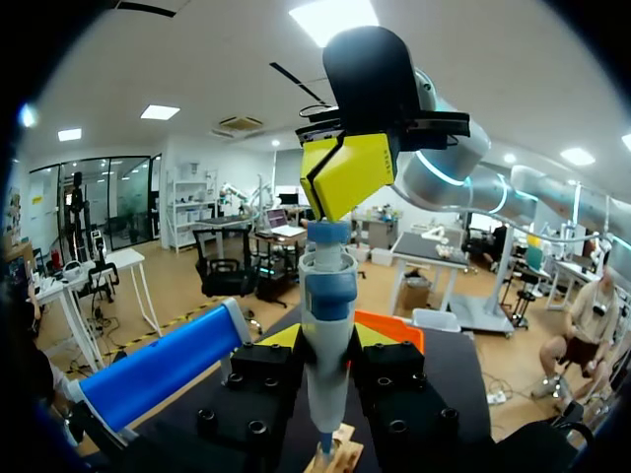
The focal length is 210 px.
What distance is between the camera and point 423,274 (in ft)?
10.628

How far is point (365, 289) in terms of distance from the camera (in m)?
2.772

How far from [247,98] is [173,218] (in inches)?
114.85

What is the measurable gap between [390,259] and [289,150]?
14.731ft

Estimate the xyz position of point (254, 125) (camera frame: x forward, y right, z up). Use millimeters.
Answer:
(3583, -1435, 2458)

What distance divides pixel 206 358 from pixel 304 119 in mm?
4158

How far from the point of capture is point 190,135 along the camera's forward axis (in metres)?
3.577

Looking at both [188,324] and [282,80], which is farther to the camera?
[282,80]

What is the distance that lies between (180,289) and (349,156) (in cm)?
291.1

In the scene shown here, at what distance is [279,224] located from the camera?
2.373 m

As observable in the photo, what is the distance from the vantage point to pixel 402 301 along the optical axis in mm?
2263

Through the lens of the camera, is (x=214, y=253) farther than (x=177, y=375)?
Yes

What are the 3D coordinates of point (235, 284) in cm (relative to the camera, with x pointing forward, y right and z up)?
(143.9, -67.0, -28.3)

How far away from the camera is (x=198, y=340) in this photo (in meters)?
0.221

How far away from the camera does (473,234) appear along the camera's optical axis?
12.899 feet

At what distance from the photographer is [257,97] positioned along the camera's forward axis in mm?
2377

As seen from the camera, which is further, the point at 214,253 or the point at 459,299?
the point at 214,253
